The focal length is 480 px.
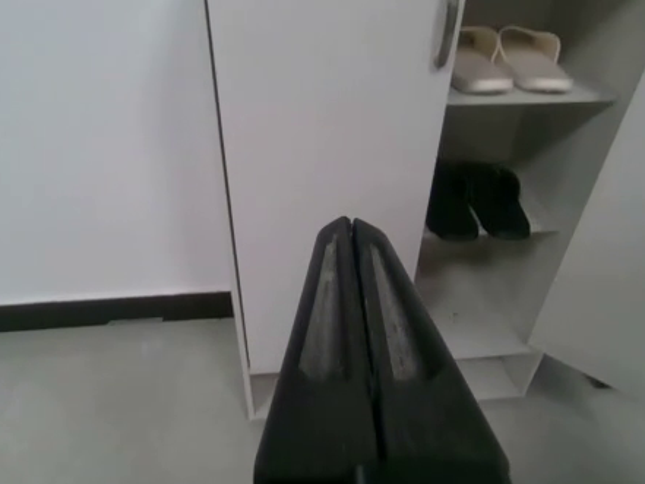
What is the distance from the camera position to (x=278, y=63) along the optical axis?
445mm

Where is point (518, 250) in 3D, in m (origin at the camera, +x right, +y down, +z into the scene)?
(0.319, 0.015, 0.782)

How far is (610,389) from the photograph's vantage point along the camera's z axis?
2.765 feet

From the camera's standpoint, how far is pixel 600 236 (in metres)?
0.603

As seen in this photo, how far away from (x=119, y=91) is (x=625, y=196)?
0.667m

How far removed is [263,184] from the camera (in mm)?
517

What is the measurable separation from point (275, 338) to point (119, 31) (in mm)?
457

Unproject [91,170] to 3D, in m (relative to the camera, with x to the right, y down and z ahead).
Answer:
(-0.356, -0.110, 0.726)

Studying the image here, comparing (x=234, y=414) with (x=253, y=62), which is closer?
(x=253, y=62)

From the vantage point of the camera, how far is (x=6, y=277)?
826mm

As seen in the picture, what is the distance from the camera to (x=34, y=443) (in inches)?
28.33

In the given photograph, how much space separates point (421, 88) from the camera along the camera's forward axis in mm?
477

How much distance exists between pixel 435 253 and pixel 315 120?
49.2 cm

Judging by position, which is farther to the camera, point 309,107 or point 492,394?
point 492,394

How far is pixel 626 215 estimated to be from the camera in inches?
22.61

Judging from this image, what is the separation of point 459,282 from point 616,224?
0.305 m

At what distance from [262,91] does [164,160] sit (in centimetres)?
33.4

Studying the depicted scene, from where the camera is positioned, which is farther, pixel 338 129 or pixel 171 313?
pixel 171 313

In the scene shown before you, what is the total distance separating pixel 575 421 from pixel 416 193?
53.1 centimetres

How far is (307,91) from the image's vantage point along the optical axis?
0.463m

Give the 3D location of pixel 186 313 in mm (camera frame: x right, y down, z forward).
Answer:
(-266, 140, 921)
